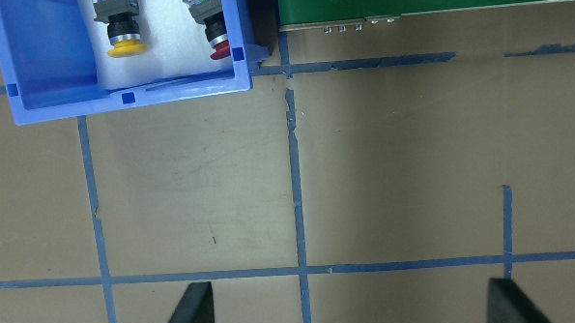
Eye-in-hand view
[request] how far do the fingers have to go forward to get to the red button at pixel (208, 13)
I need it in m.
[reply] Around 0.285 m forward.
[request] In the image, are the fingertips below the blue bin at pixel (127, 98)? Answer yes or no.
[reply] Yes.
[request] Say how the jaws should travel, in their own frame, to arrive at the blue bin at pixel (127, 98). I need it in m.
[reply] In the end effector's frame, the offset from the fingertips to the blue bin at pixel (127, 98) is 0.167 m to the left, 0.060 m up and 0.217 m forward.
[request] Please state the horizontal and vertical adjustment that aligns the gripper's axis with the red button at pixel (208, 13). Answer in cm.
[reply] It's 11.4 cm to the left and 13.8 cm up in the gripper's frame.
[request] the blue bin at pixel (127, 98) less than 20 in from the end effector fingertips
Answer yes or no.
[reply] Yes
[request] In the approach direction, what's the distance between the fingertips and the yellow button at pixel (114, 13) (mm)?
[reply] Roughly 290 mm.
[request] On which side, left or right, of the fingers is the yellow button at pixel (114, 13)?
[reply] Pretty sure it's left.
